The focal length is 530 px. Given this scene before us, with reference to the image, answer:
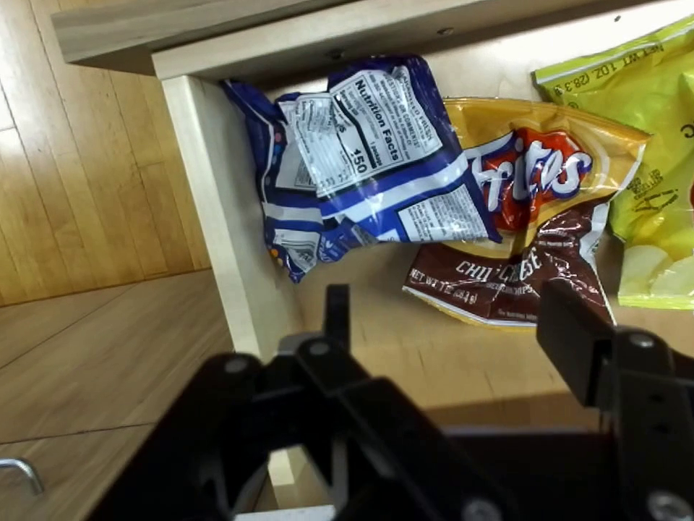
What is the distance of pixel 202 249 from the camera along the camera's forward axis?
1123mm

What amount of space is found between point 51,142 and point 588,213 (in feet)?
3.664

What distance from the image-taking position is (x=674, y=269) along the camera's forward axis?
0.917 feet

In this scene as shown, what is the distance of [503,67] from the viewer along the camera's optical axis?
299mm

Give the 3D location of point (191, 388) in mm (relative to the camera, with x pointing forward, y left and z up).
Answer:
(108, 32, -26)

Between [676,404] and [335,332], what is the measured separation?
0.073 meters

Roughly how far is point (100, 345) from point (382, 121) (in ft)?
1.924

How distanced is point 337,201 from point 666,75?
172 mm

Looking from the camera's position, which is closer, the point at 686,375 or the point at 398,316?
the point at 686,375

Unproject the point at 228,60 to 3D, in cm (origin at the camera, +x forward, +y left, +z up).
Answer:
(22.7, 5.1, 8.6)

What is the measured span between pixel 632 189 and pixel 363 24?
0.175 meters

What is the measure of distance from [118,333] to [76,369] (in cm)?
12.7

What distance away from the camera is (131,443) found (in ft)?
1.385

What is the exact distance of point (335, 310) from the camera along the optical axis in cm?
14.5

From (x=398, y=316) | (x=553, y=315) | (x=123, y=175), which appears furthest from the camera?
(x=123, y=175)

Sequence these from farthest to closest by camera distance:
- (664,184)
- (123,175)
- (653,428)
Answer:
(123,175) > (664,184) > (653,428)

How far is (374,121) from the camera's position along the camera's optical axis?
0.887 feet

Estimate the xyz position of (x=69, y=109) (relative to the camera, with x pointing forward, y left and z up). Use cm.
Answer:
(107.3, 56.1, 30.4)

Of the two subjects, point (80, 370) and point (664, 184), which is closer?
point (664, 184)

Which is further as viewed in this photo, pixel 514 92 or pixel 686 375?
pixel 514 92

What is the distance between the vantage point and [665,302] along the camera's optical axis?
283mm

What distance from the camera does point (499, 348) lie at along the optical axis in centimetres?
34.6

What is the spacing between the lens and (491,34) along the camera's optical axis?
29.0cm
